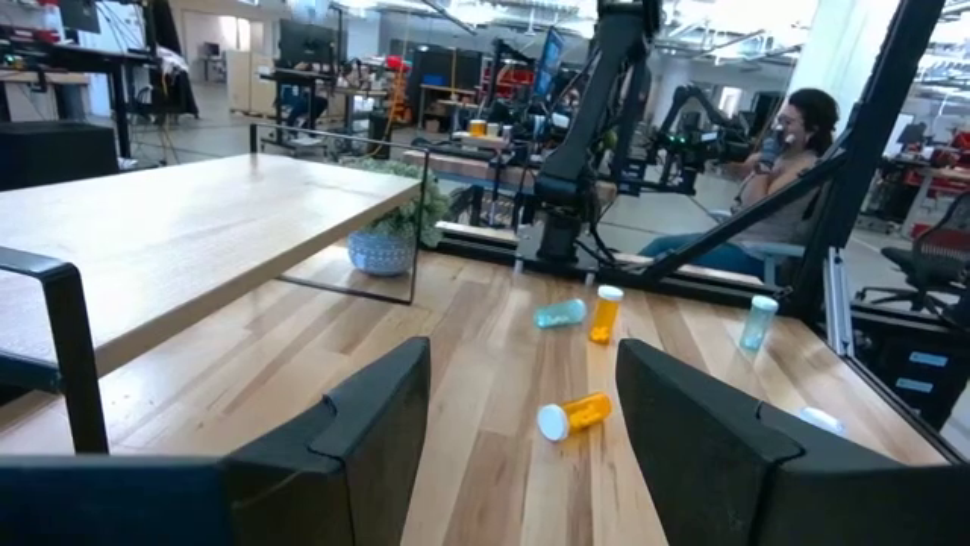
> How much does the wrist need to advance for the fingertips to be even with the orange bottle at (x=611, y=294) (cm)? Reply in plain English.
The orange bottle at (x=611, y=294) lies ahead of the gripper tips, along the gripper axis, by 40 cm.
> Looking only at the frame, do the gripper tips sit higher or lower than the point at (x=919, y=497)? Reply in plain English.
In the frame, the gripper tips appear higher than the point at (x=919, y=497).
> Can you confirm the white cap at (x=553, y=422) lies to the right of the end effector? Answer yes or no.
Yes
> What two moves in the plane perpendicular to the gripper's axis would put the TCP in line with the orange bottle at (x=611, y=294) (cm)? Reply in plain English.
The alignment correction needed for the orange bottle at (x=611, y=294) in the tool frame is 12 cm right and 15 cm down.
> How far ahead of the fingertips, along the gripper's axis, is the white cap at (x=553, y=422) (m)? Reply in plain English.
The approach-axis offset between the TCP and the white cap at (x=553, y=422) is 0.22 m.
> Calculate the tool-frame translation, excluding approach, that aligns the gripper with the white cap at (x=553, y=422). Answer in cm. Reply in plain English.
The alignment correction needed for the white cap at (x=553, y=422) in gripper coordinates is 4 cm right and 18 cm down.
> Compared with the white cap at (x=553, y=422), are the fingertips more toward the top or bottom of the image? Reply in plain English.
The fingertips are closer to the top edge than the white cap at (x=553, y=422).
